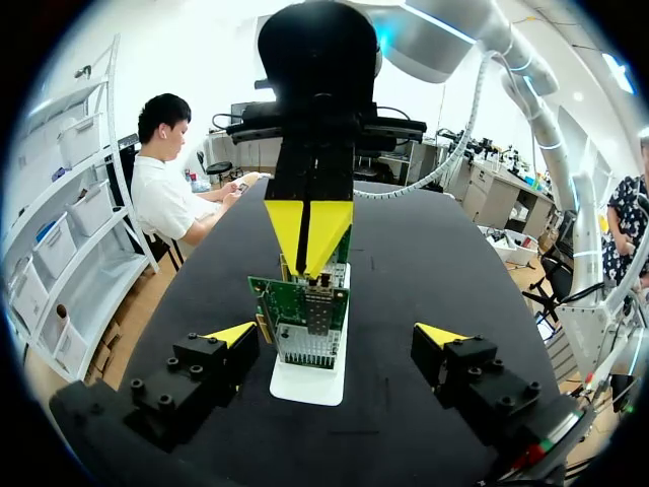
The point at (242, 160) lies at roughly 277.7 centimeters from the camera.
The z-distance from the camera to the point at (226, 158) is 264.5 centimeters.
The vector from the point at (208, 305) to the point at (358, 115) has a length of 30.6 centimeters.
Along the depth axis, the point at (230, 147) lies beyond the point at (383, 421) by 243.4 centimeters.
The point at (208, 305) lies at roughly 27.0 centimeters from the camera.
